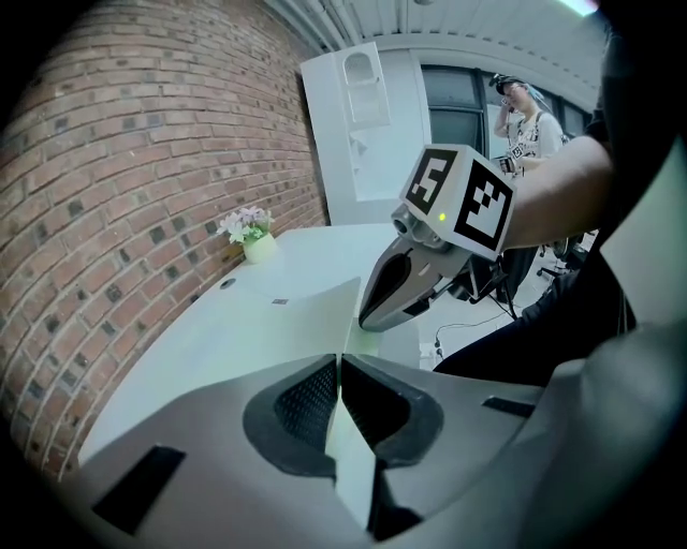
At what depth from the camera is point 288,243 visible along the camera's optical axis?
2.138ft

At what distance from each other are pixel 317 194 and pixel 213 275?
101.1cm

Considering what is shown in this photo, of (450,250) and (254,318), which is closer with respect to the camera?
(450,250)

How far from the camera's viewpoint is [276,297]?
365 mm

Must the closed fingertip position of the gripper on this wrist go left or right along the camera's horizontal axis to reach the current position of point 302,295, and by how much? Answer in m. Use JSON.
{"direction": "left", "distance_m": 0.094}

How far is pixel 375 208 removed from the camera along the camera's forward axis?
116.3 centimetres

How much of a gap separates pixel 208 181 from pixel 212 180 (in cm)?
1.4

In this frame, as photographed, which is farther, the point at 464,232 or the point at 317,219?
the point at 317,219

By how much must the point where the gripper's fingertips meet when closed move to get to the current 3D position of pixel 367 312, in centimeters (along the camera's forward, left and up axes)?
(6.8, -2.3, 1.1)

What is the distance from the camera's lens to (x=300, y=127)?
887 millimetres

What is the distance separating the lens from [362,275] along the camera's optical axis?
15.38 inches

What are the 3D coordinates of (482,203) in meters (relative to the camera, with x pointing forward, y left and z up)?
(0.080, -0.093, 0.047)

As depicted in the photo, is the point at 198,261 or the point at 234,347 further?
the point at 198,261

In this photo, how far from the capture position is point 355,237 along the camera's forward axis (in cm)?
59.2

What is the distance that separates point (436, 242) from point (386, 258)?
0.243 ft

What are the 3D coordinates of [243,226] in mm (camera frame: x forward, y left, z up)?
(451, 302, 151)

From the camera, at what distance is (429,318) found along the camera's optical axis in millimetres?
1066

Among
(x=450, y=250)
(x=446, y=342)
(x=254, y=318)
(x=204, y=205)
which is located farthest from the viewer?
(x=446, y=342)

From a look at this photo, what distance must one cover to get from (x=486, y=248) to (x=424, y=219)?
5.0 centimetres

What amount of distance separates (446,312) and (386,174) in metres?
1.22

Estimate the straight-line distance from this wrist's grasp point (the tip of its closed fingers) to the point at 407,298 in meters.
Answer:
0.07

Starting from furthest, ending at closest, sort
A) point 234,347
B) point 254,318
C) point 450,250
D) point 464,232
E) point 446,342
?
point 446,342 → point 254,318 → point 234,347 → point 450,250 → point 464,232

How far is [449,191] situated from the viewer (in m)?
0.09

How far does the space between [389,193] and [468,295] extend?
1289 millimetres

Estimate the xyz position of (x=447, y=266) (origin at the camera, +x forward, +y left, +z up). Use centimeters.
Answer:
(11.4, -8.4, 0.7)

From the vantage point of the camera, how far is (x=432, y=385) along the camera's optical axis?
0.06m

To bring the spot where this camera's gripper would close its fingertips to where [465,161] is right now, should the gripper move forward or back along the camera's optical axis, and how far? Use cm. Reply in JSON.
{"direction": "back", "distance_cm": 3.7}
